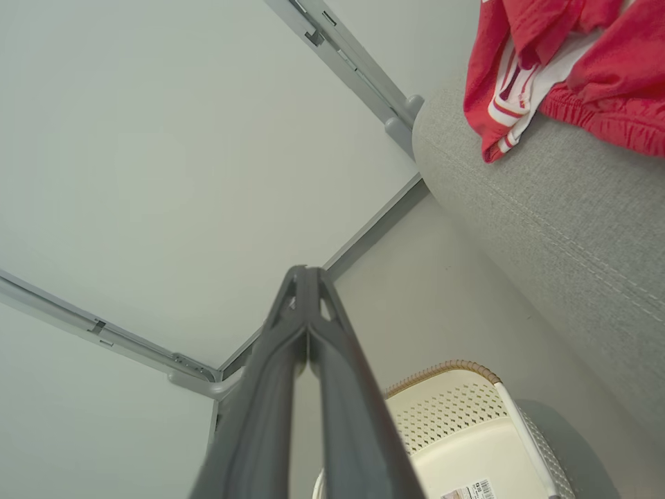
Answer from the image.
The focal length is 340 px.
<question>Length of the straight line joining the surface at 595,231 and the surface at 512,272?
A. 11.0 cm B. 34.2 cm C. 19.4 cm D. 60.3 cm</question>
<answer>A</answer>
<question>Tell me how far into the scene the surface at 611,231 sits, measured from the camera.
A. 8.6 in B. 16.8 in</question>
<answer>A</answer>
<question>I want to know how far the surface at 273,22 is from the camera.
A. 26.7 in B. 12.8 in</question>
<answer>A</answer>
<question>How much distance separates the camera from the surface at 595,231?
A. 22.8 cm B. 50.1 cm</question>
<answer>A</answer>
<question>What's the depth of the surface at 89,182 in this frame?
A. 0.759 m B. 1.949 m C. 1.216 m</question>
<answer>A</answer>
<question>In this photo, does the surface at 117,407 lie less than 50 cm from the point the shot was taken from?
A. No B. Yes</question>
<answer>A</answer>
